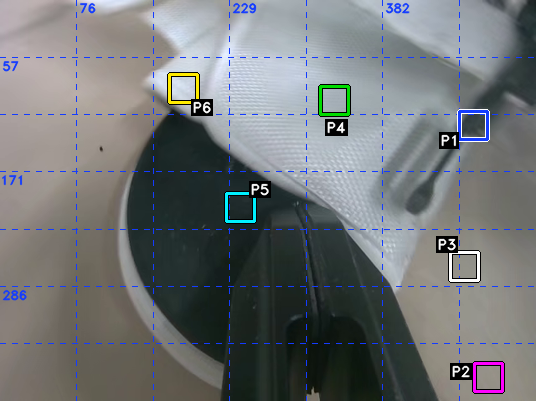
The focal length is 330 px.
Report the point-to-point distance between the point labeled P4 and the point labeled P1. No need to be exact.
0.05 meters
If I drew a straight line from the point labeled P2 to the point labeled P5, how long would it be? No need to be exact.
0.09 meters
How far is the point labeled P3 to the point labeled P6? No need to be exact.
0.12 meters
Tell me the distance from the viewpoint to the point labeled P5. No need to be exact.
0.10 meters
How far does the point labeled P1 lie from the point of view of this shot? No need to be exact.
0.11 meters
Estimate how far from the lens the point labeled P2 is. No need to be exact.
0.10 meters
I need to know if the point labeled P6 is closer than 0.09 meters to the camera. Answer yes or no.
no
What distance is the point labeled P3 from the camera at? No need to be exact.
0.12 meters
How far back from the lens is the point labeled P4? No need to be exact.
0.11 meters
